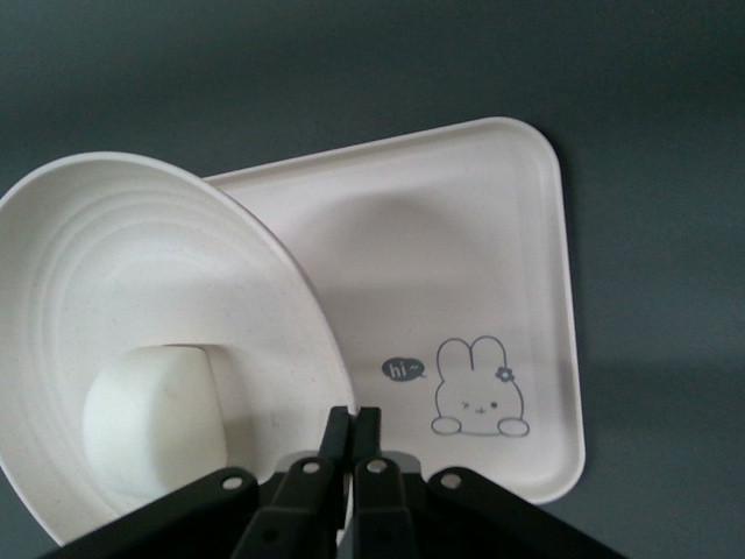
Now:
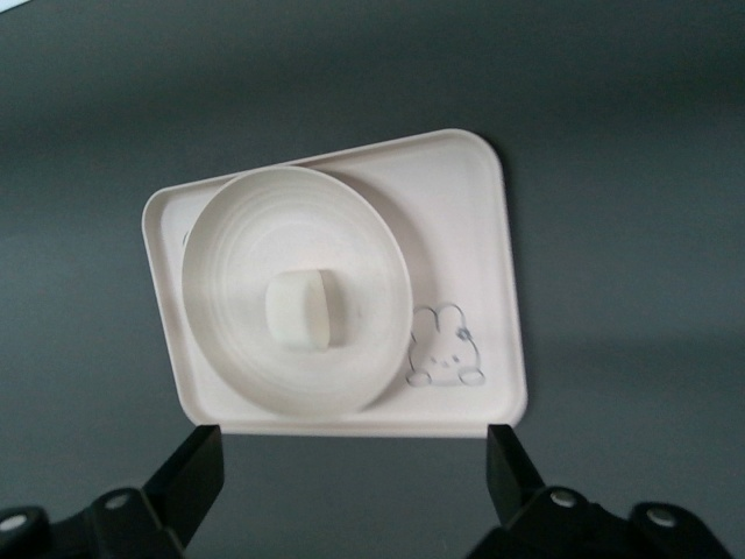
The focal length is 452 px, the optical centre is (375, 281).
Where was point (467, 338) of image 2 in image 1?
[508, 379]
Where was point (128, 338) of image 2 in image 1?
hidden
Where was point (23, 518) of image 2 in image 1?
on the gripper
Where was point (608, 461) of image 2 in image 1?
[694, 546]
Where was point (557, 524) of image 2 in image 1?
on the gripper
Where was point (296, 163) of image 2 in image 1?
[299, 158]
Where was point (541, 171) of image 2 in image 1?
[612, 169]
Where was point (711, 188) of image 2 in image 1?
out of view
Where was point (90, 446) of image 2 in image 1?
hidden
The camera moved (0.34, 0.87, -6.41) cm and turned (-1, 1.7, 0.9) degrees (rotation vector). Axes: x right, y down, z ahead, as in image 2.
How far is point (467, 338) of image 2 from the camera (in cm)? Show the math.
Match in image 1: (508, 379)
Lens distortion: small
Corrected for the turn = (508, 379) rotated by (1, -1.7, -0.9) degrees = (495, 368)
Disparity in y = 368 - 338 = 30 px
Pixels from centre = 368 - 281 = 87 px
Depth = (focal length * move down - pixels from centre * move ahead) / disparity = (452 * 0.87 - 87 * (-6.41)) / 30 = (393.24 - (-557.67)) / 30 = 950.91 / 30 = 31.7 cm
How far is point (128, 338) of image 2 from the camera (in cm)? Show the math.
Match in image 1: hidden, so can't triangulate
Depth ≈ 42.5 cm
